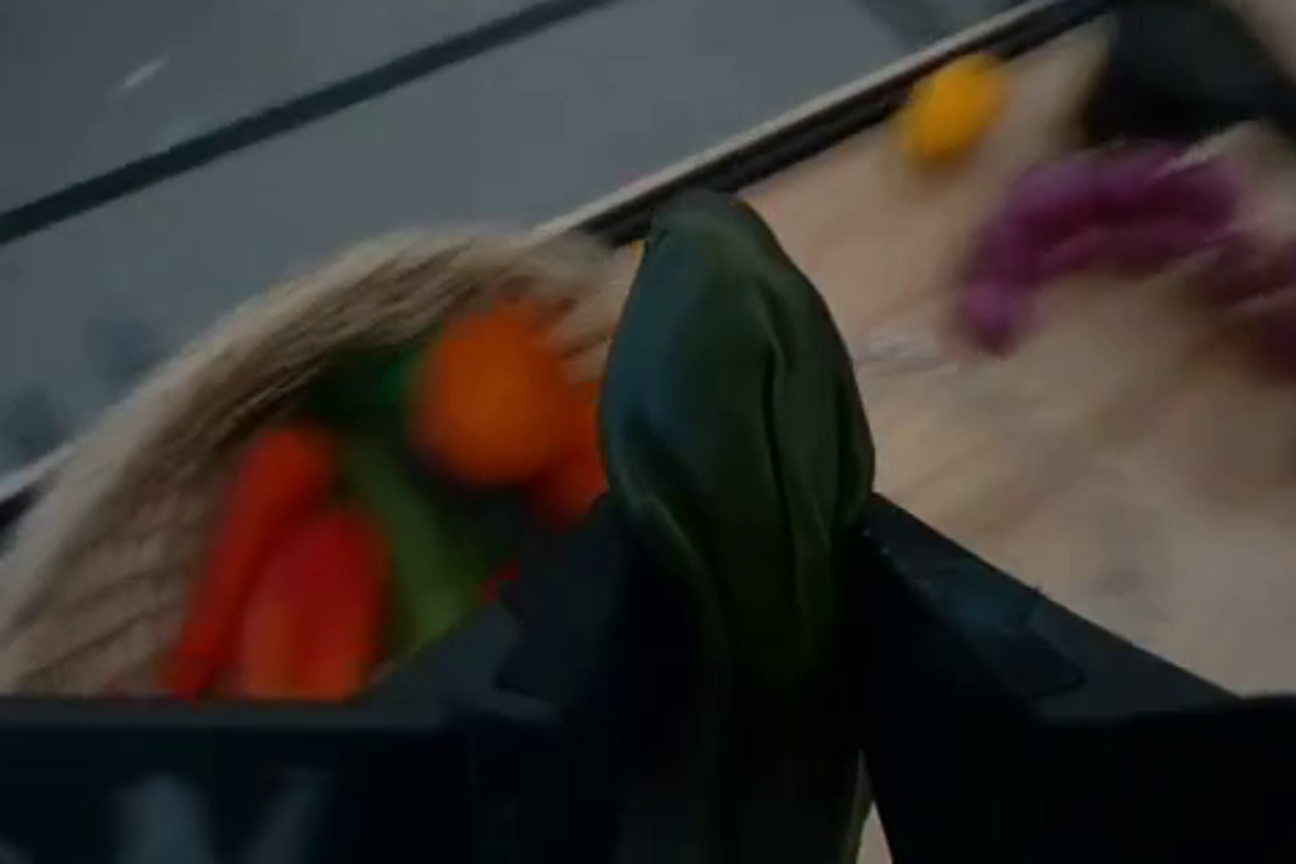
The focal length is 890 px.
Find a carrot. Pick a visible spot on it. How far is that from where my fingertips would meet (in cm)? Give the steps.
Where the fingertips would meet: at (738, 535), depth ≈ 11.0 cm
Carrot: at (313, 616), depth ≈ 38.0 cm
Forward = object depth - fingertip depth = 38.0 - 11.0 = 27.0 cm
Right of the fingertips ≈ -15.8 cm
Down from the fingertips ≈ 8.3 cm
Distance = sqrt(forward^2 + right^2 + down^2) = sqrt(27.0^2 + (-15.8)^2 + 8.3^2) = 32.4 cm
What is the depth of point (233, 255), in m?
1.476
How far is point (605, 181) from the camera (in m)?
1.638
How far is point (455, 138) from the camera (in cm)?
164.6
